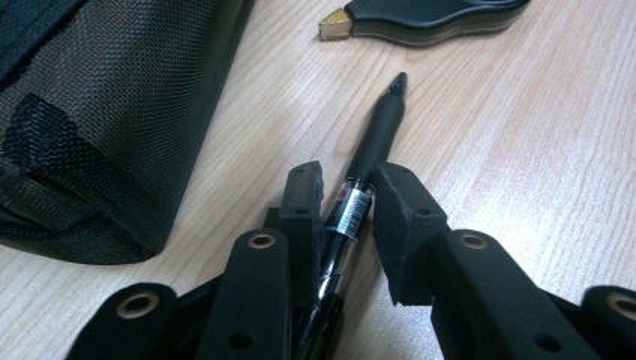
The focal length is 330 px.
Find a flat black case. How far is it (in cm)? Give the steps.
Position in the image: (435, 17)
Edge pixels: (320, 24), (510, 24)
Size in the image = 510 - 320 = 190 px
Real size ≈ 8.7 cm
Depth = focal length × real size / size in the image = 330 × 8.7 / 190 = 15.1 cm
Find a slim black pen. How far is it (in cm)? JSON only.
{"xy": [372, 141], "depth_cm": 10.2}
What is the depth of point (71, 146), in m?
0.060
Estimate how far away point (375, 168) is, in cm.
9.5
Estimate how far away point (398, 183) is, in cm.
8.3
